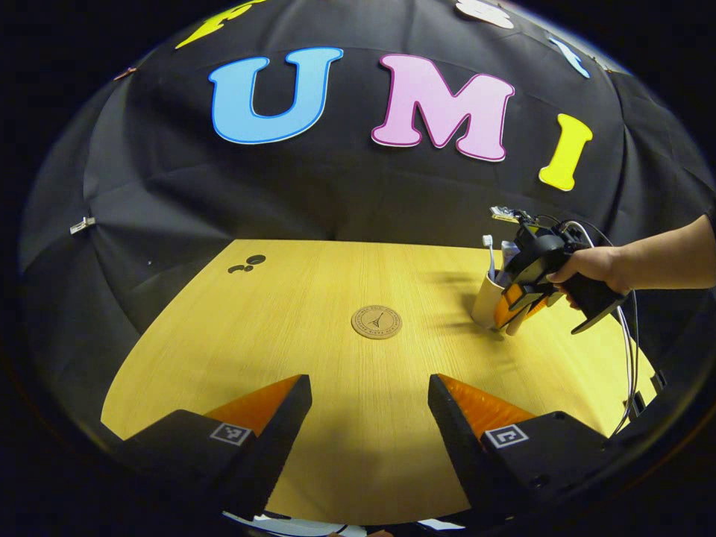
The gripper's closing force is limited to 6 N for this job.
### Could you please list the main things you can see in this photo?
Table, round coaster, toothbrush, cup, grippers, hand, colourful letters, black cloth

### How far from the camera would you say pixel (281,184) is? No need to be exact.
55 cm

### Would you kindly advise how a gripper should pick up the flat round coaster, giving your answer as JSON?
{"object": "round coaster", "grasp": "pinch opposite edges", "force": "gentle", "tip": "keep the fingertips low, close to the table, because the coaster is flat"}

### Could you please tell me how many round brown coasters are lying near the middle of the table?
There is one round brown coaster near the middle of the table.

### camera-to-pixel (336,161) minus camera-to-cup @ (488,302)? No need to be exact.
14 cm

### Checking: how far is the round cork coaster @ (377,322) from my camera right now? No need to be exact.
41 cm

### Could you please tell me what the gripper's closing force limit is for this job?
The gripper's closing force is limited to 6 N.

